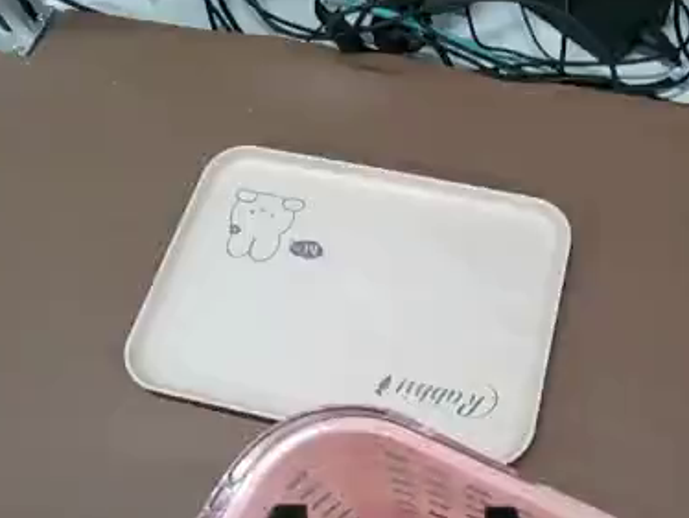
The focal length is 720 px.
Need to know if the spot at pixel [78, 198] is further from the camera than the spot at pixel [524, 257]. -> Yes.
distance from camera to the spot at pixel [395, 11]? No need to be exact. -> 65 cm.
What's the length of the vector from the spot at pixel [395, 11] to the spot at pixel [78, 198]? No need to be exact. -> 32 cm.
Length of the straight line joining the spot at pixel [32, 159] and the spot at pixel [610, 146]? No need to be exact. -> 50 cm.
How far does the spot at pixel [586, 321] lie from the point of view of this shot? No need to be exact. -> 52 cm.
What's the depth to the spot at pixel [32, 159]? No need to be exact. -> 66 cm.
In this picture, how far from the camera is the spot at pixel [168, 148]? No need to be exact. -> 65 cm.
